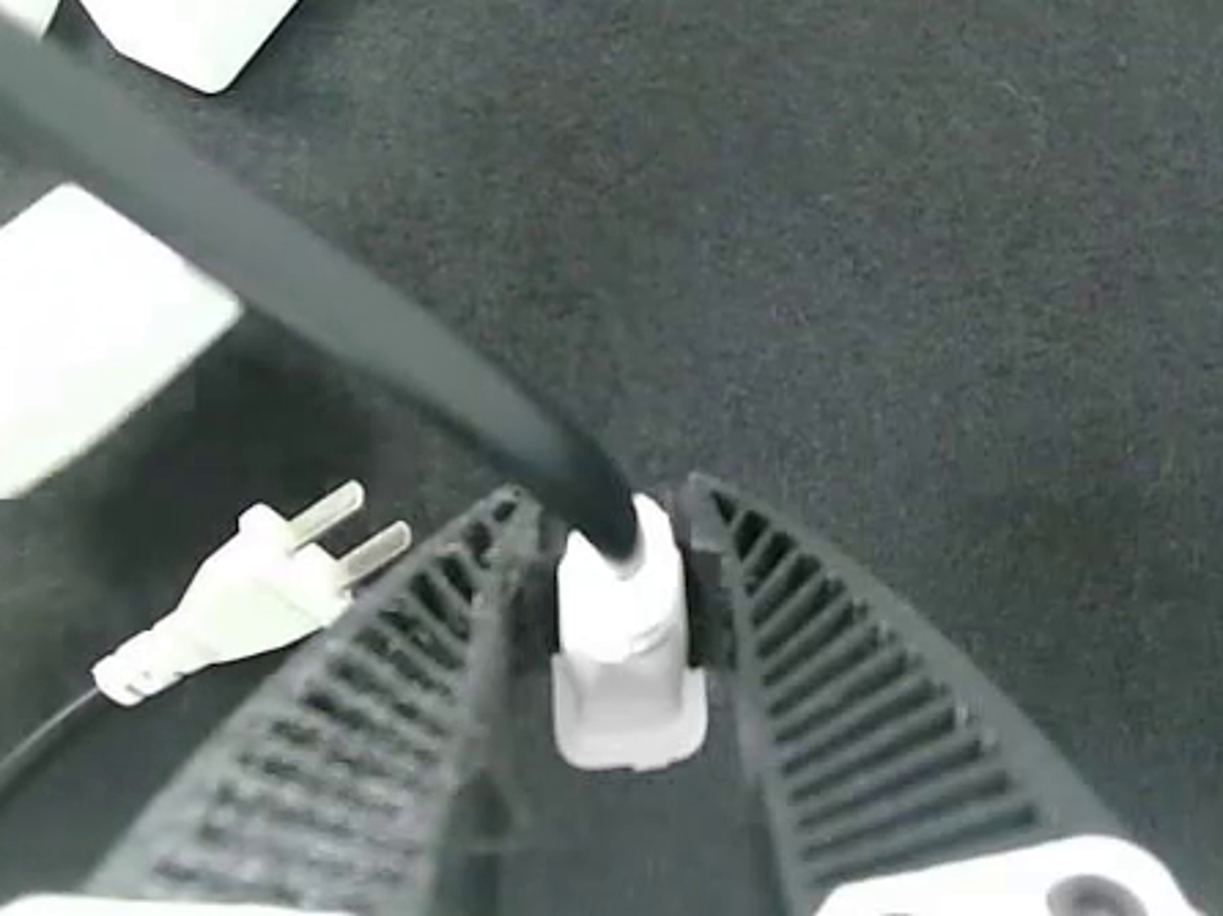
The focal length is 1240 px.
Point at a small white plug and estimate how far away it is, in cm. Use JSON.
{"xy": [267, 588], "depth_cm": 19.1}
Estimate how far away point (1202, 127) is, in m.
0.233
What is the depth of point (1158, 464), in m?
0.207
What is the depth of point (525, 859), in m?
0.189
